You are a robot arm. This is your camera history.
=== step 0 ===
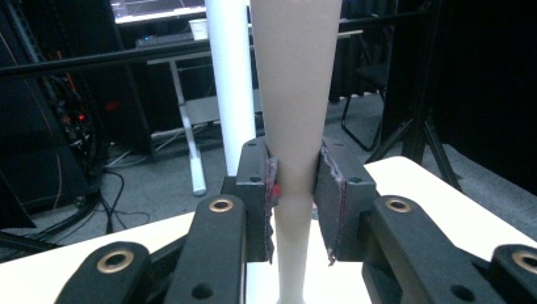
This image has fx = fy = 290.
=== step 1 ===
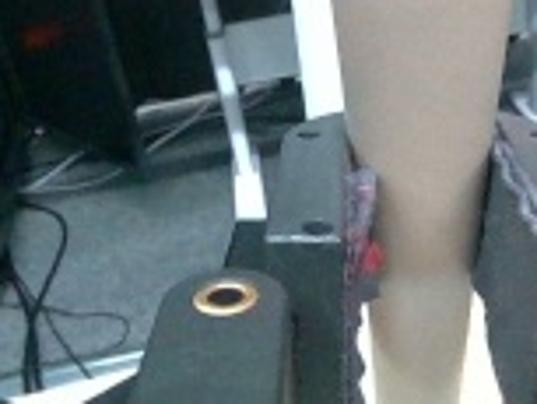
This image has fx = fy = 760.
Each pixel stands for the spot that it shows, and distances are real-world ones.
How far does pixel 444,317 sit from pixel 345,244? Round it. 4 cm
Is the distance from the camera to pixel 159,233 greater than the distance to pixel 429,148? yes
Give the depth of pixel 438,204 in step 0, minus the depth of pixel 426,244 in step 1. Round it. 38 cm
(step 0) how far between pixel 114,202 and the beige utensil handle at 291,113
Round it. 160 cm
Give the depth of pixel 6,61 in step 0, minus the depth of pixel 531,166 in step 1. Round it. 92 cm
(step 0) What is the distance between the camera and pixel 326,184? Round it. 9 cm
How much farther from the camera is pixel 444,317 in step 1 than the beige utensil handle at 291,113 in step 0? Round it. 3 cm
